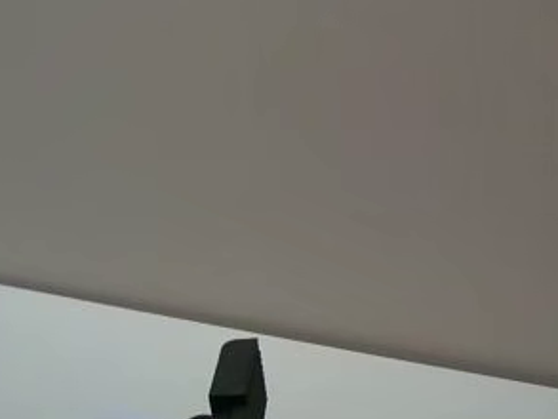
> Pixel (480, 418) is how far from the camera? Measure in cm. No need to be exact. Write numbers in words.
forty-three centimetres
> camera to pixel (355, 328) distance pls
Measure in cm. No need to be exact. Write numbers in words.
fifty centimetres
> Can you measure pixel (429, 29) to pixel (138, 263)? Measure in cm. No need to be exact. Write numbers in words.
twenty-seven centimetres
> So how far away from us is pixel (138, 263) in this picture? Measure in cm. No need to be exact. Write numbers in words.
fifty-five centimetres
